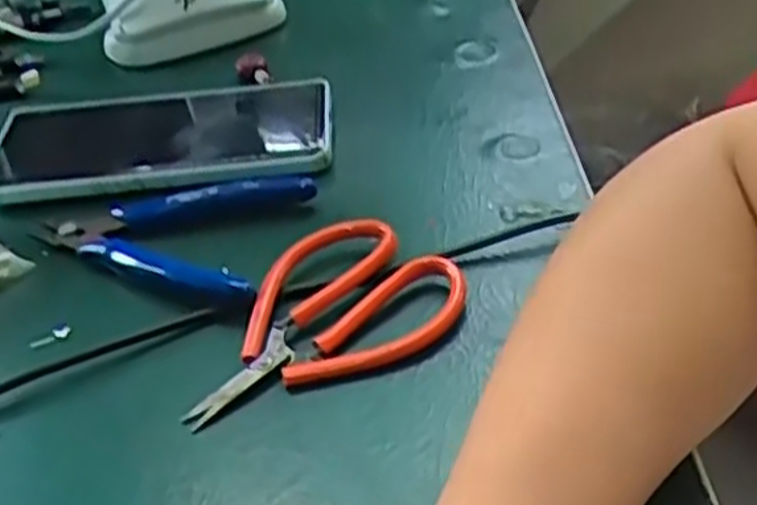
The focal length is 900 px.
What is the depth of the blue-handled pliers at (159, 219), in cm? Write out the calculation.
Edge pixels: (36, 235), (316, 185)
Real size across the line of sight ≈ 12.6 cm
Size in the image = sqrt((316 - 36)^2 + (235 - 185)^2) = 284 px
Depth = focal length * real size / size in the image = 900 * 12.6 / 284 = 39.9 cm
